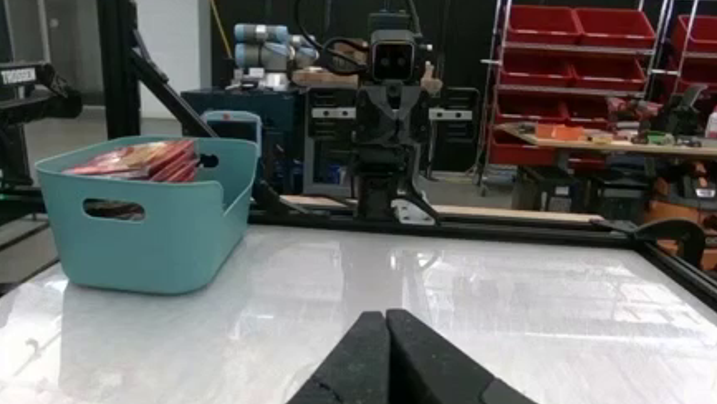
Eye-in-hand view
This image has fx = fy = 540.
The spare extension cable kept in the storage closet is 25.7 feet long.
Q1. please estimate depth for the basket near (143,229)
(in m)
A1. The image puts the basket near (143,229) at a depth of 0.483 m.

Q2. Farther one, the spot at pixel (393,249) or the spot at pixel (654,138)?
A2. Between the spot at pixel (393,249) and the spot at pixel (654,138), the one lying at greater depth is the spot at pixel (654,138).

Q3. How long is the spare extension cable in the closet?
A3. The spare extension cable is 25.7 feet long.

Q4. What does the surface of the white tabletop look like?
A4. It is smooth and glossy, with blurry reflections of light on it.

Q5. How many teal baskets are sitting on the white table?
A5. There is one teal basket on the table.

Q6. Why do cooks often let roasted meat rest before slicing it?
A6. Resting helps the meat hold on to its juices when it is cut.

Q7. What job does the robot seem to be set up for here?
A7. Picking packets from a basket

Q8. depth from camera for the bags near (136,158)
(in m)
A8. From the lens, the bags near (136,158) are about 0.563 m away.

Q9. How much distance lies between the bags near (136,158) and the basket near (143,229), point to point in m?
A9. Taking depth into account, the bags near (136,158) and the basket near (143,229) are 0.114 m apart.

